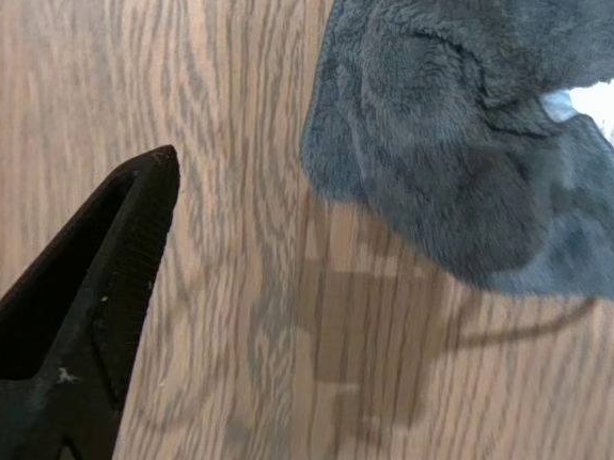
Find the depth of pixel (388, 446). I need it in cm. Answer in JSON.
=> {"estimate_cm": 32.4}
Find the distance between pixel (419, 282) and the camera. I need it in cm. Answer in JSON.
=> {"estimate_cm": 30.0}
Locate the cloth with one point. Answer in JSON.
=> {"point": [471, 78]}
